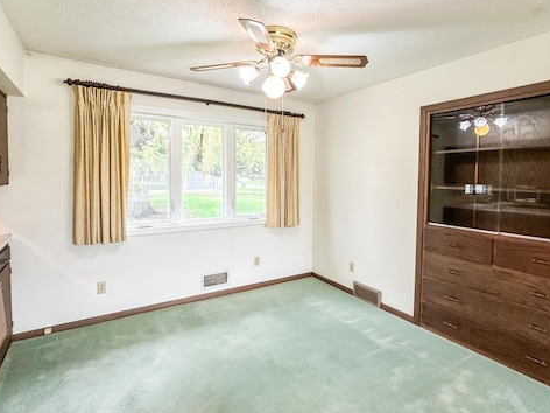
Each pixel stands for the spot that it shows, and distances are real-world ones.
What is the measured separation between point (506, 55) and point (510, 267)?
5.55 feet

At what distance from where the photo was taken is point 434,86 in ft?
9.68

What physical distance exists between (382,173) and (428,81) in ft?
3.43

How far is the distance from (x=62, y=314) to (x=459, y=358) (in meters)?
3.58

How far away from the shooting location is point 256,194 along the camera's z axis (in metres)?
4.25

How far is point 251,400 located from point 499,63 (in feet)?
10.4

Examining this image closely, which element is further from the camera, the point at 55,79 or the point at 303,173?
the point at 303,173

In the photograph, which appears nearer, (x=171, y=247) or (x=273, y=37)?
(x=273, y=37)

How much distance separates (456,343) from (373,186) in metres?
1.74

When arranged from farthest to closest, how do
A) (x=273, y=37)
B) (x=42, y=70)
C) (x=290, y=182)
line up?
(x=290, y=182)
(x=42, y=70)
(x=273, y=37)

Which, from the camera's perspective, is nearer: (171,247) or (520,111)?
(520,111)

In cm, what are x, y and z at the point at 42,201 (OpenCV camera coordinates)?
(-214, -6, 297)

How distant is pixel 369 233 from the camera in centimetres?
376

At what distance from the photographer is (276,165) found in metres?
4.08

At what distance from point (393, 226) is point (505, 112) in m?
1.50

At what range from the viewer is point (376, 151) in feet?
11.8

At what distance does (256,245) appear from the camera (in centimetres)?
421

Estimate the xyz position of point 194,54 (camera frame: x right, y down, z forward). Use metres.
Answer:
(-0.71, -1.35, 2.74)

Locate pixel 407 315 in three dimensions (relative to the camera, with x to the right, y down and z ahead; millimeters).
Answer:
(1393, 1132, 3336)

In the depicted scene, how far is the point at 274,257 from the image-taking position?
4.37m

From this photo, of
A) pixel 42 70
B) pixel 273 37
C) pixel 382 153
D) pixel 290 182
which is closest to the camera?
pixel 273 37

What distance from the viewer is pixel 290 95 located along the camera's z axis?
13.2 ft

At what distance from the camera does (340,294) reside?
4019mm
